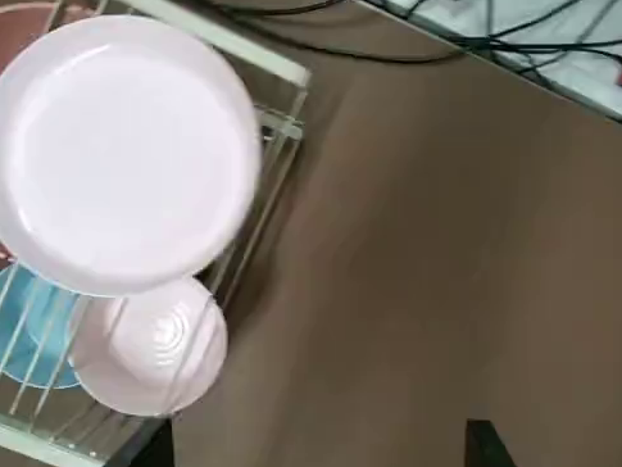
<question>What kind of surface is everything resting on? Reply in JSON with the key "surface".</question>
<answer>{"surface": "plain brown surface"}</answer>
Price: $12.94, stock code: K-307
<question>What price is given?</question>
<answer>$12.94</answer>
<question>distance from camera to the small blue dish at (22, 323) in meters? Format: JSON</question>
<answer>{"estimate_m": 0.435}</answer>
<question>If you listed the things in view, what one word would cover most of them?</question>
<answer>Dishes</answer>
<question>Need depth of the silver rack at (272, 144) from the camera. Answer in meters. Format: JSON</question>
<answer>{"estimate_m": 0.527}</answer>
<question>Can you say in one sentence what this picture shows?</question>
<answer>A wire rack holds a large pale plate and some pink and blue dishes, with dark cables running along the top of a brown surface.</answer>
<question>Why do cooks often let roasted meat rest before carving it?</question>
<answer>Resting helps the meat keep more of its juices when it is cut.</answer>
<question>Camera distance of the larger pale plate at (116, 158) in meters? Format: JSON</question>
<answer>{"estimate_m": 0.352}</answer>
